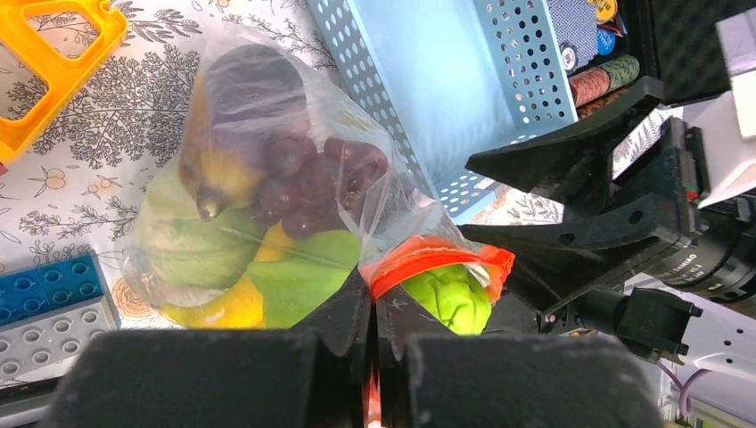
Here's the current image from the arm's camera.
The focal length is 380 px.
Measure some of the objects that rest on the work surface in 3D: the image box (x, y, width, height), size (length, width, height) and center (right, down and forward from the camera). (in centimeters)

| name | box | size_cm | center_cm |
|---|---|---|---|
| blue building block | [37, 255, 67, 54] | [3.3, 3.1, 2.4] | [-22.4, 4.8, 28.1] |

